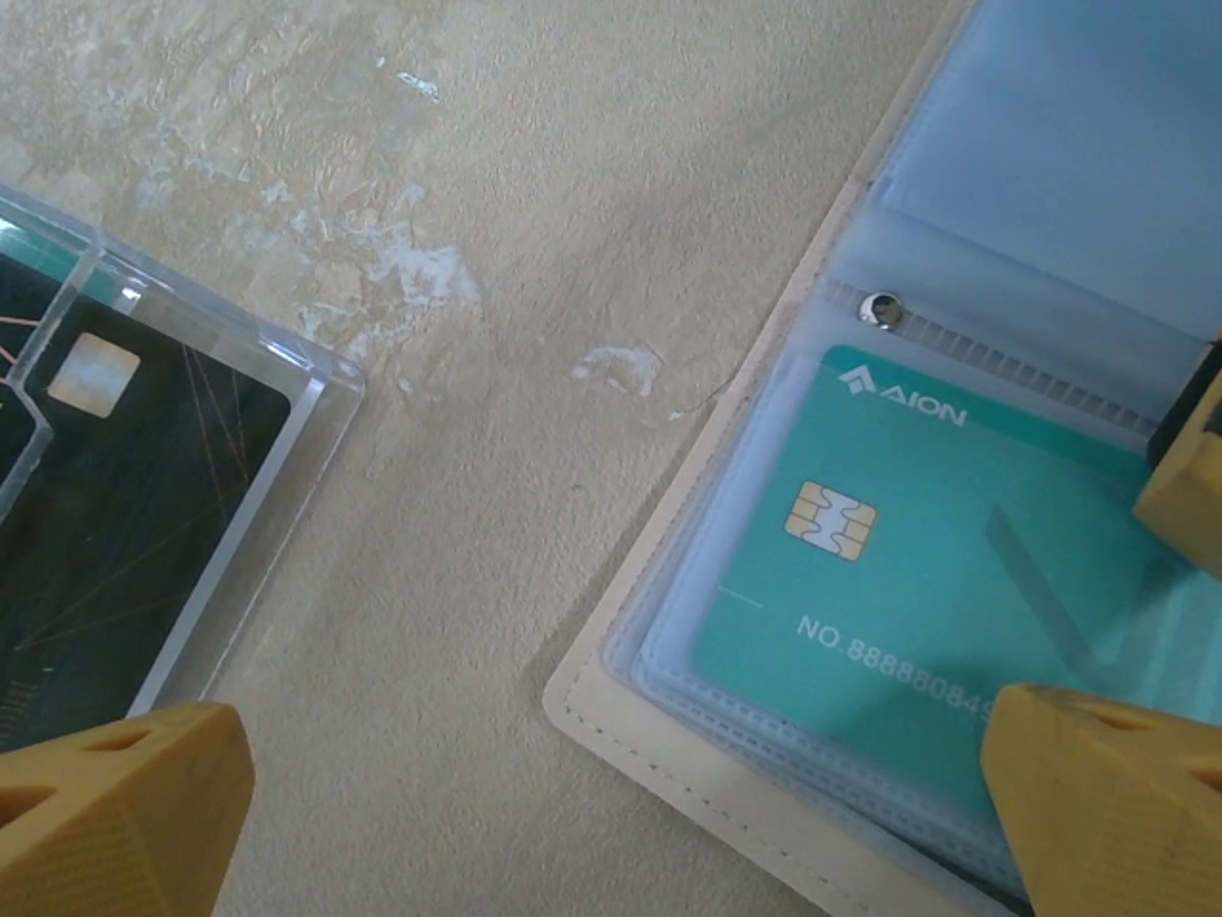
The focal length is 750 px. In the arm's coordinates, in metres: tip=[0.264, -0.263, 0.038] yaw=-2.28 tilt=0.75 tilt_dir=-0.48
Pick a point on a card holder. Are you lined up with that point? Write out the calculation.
Card holder: pixel (596, 684)
Where the gripper would land if it went straight down: (639, 714)
Gap right in the picture ≈ -0.007 m
Gap up in the picture ≈ 0.004 m
Picture right, in the arm's axes = (cos(yaw), sin(yaw)) = (cos(-2.28), sin(-2.28)) = (-0.651, -0.759)
Picture up, in the arm's axes = (-sin(yaw), cos(yaw)) = (0.759, -0.651)
Move = gap right * picture right + gap up * picture up = -0.007 * (-0.651, -0.759) + 0.004 * (0.759, -0.651) = (0.008, 0.003) m
Goal = tip + move = (0.264, -0.263) + (0.008, 0.003) = (0.272, -0.260) m
Distance to move = sqrt(0.008^2 + 0.003^2) = 0.009 m
Lined up (within 0.02 m)? 0.009 < 0.02, so yes
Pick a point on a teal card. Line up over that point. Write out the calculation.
Teal card: pixel (917, 553)
Where the gripper would land if it went straight down: (639, 714)
Gap right in the picture ≈ 0.041 m
Gap up in the picture ≈ 0.023 m
Picture right, in the arm's axes = (cos(yaw), sin(yaw)) = (cos(-2.28), sin(-2.28)) = (-0.651, -0.759)
Picture up, in the arm's axes = (-sin(yaw), cos(yaw)) = (0.759, -0.651)
Move = gap right * picture right + gap up * picture up = 0.041 * (-0.651, -0.759) + 0.023 * (0.759, -0.651) = (-0.009, -0.046) m
Goal = tip + move = (0.264, -0.263) + (-0.009, -0.046) = (0.255, -0.309) m
Distance to move = sqrt((-0.009)^2 + (-0.046)^2) = 0.047 m
Lined up before the move (within 0.02 m)? 0.047 >= 0.02, so no
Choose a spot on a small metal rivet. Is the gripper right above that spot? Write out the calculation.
Small metal rivet: pixel (881, 306)
Where the gripper would land if it went straight down: (639, 714)
Gap right in the picture ≈ 0.040 m
Gap up in the picture ≈ 0.062 m
Picture right, in the arm's axes = (cos(yaw), sin(yaw)) = (cos(-2.28), sin(-2.28)) = (-0.651, -0.759)
Picture up, in the arm's axes = (-sin(yaw), cos(yaw)) = (0.759, -0.651)
Move = gap right * picture right + gap up * picture up = 0.040 * (-0.651, -0.759) + 0.062 * (0.759, -0.651) = (0.021, -0.071) m
Goal = tip + move = (0.264, -0.263) + (0.021, -0.071) = (0.285, -0.334) m
Distance to move = sqrt(0.021^2 + (-0.071)^2) = 0.074 m
Lined up (within 0.02 m)? 0.074 >= 0.02, so no
